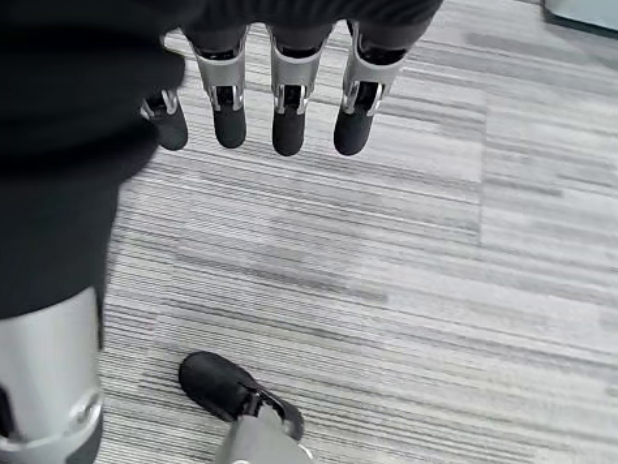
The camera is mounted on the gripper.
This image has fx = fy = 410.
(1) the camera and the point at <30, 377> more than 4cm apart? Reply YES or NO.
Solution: YES
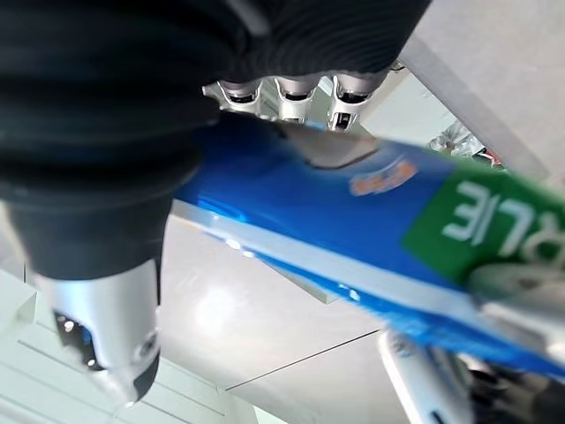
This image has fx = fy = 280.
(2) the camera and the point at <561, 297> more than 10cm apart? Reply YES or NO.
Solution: NO
